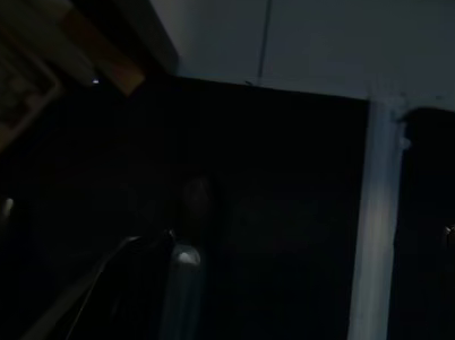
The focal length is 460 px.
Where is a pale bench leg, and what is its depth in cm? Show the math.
Position in the image: (366, 284)
Edges: (353, 272), (390, 276)
Span in pixels = sqrt((390 - 353)^2 + (276 - 272)^2) = 37 px
Physical span: about 5.4 cm
Distance from the camera = focal length * physical span / span in pixels = 460 * 5.4 / 37 = 67.1 cm
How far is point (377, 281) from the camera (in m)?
0.652
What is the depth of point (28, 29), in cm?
46.3
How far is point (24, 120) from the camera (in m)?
0.604
